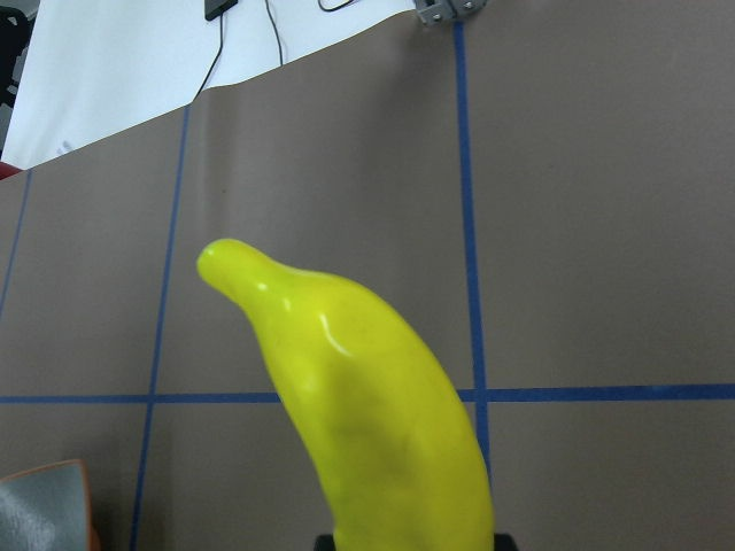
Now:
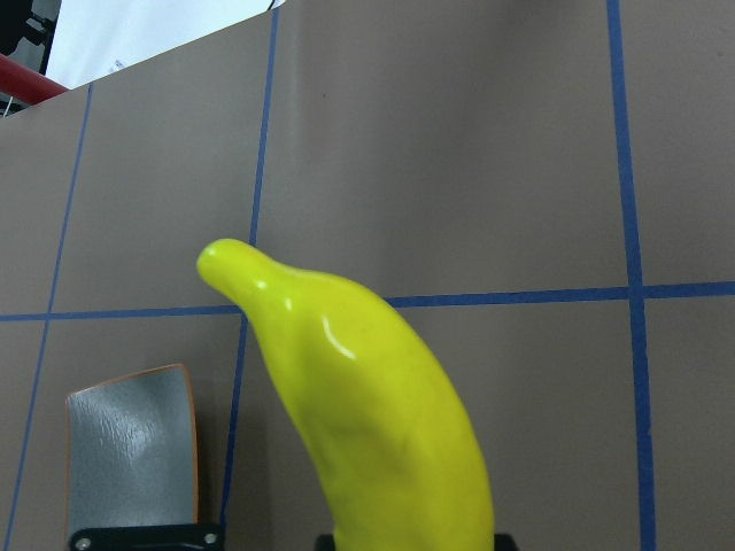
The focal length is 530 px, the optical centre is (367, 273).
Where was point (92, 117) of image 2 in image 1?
[29, 203]
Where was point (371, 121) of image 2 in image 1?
[265, 217]
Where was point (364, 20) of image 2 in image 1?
[262, 120]
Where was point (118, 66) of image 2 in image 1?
[65, 147]
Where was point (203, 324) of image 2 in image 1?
[114, 414]
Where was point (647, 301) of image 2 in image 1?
[489, 404]
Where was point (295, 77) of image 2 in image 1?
[203, 172]
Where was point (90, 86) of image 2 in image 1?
[30, 173]
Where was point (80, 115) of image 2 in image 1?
[17, 202]
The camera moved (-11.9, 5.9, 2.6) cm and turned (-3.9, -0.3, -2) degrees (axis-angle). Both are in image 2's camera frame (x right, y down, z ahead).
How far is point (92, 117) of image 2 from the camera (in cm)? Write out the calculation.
Same point in image 1: (29, 203)
Lens distortion: small
With the camera's turn undone = (29, 203) rotated by (3.9, 0.3, 2) degrees = (32, 154)
Parallax in x = 32 - 92 = -60 px
Pixels from centre = 32 - 367 = -335 px
Depth = (focal length * move right - pixels from centre * move ahead) / parallax = (530 * (-11.9) - (-335) * 2.6) / (-60) = (-6307 - (-871)) / (-60) = -5436 / (-60) = 90.6 cm
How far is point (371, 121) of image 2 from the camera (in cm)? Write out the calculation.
Same point in image 1: (265, 217)
Lens distortion: small
With the camera's turn undone = (265, 217) rotated by (3.9, 0.3, 2) degrees = (270, 177)
Parallax in x = 270 - 371 = -101 px
Pixels from centre = 270 - 367 = -97 px
Depth = (focal length * move right - pixels from centre * move ahead) / parallax = (530 * (-11.9) - (-97) * 2.6) / (-101) = (-6307 - (-252.2)) / (-101) = -6054.8 / (-101) = 59.9 cm
